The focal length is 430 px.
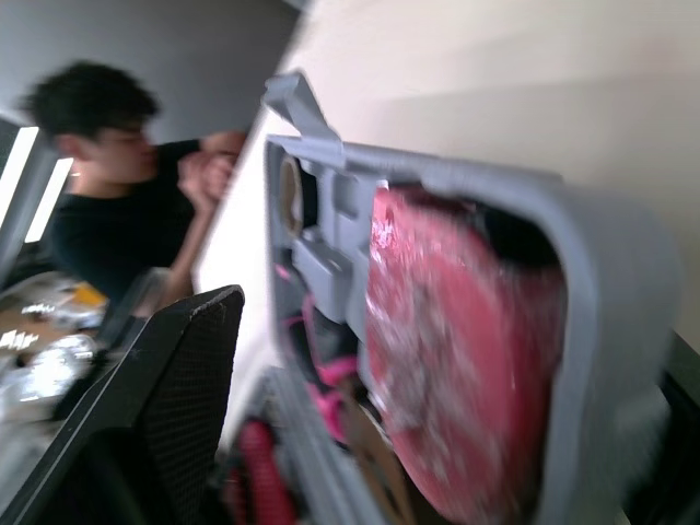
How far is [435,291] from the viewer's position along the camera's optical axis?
7.2 cm

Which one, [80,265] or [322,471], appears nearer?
[322,471]

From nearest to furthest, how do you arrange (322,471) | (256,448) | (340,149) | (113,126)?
(340,149) < (322,471) < (256,448) < (113,126)

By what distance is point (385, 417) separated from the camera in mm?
100

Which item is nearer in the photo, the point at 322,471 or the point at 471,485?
the point at 471,485

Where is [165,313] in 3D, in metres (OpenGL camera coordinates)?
(-0.033, -0.009, -0.077)

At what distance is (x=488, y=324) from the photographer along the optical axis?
2.41 inches

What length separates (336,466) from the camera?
0.563ft

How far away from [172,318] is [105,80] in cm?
99.2

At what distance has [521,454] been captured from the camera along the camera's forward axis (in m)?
0.059

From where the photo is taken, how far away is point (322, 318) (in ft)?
0.533

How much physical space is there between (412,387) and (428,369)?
0.010m

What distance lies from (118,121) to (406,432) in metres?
0.977

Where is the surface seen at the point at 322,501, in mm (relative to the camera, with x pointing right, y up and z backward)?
(-11, -100, -179)

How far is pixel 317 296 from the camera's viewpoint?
15.9cm

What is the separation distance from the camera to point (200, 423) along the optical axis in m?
0.074

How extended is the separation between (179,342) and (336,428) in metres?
0.108
